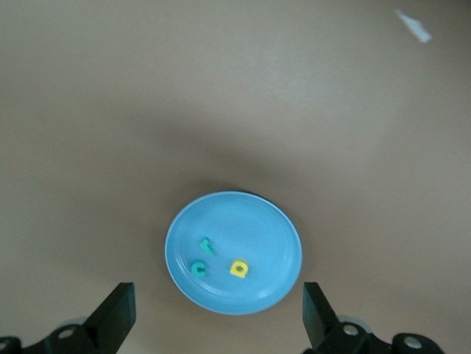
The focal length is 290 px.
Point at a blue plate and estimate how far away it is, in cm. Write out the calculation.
Pixel: (223, 228)
Endpoints: (165, 252), (301, 252)
Apparent size = 301 - 165 = 136 px
Physical size ~ 19.7 cm
Depth = focal length * physical size / apparent size = 290 * 19.7 / 136 = 42.0 cm
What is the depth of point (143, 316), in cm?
47.8
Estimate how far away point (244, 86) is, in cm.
37.4
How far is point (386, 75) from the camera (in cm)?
36.1
